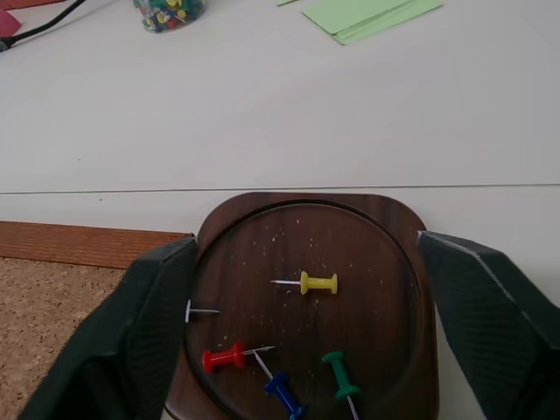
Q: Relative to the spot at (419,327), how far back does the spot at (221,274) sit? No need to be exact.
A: about 28 millimeters
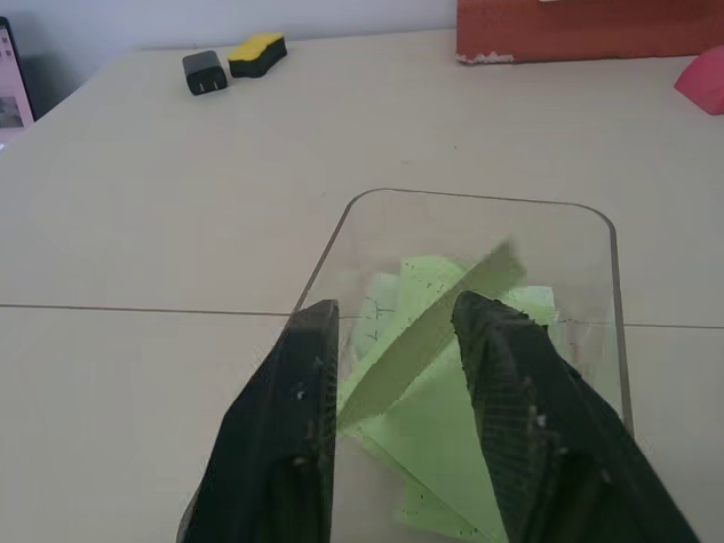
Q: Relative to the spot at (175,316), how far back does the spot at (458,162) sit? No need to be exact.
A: about 79 millimeters
